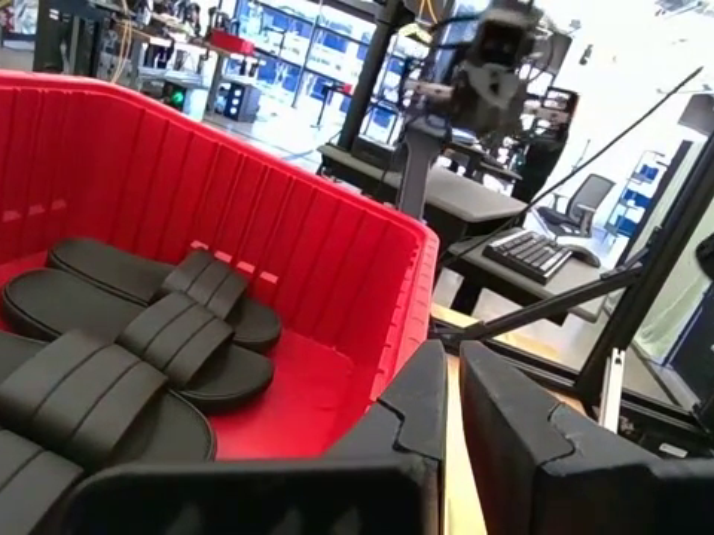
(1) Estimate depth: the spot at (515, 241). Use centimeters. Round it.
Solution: Depth: 122 cm.
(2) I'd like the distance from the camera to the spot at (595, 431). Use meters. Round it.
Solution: Somewhere near 0.06 m.
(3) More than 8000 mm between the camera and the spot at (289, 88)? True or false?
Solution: False.
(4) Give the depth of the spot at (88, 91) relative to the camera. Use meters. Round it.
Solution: 0.56 m from the camera.
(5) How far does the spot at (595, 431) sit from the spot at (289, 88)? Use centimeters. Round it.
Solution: Looks like 635 cm.
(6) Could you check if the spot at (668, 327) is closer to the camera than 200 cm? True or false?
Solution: False.
